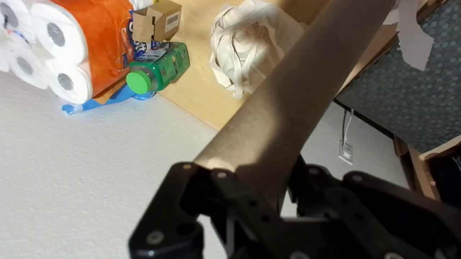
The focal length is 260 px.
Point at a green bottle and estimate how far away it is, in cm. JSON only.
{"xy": [162, 64], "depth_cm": 66.0}
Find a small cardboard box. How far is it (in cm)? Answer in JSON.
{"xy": [156, 19], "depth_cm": 62.3}
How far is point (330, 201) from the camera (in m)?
0.097
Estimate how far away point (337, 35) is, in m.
0.171
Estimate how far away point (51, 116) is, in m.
0.709
